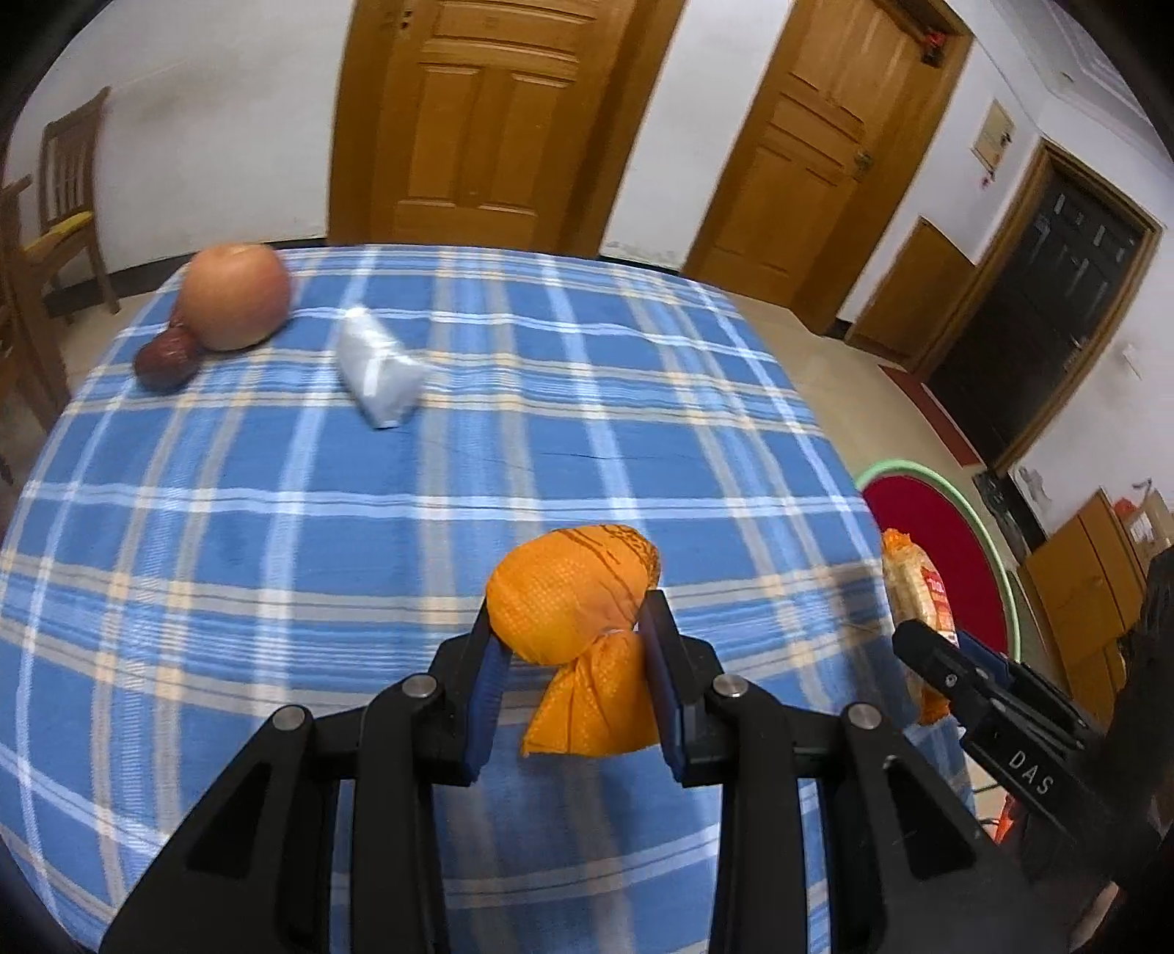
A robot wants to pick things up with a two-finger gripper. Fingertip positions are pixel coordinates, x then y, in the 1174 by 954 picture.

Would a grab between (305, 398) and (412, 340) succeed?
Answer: Yes

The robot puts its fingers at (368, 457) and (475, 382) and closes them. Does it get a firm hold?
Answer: No

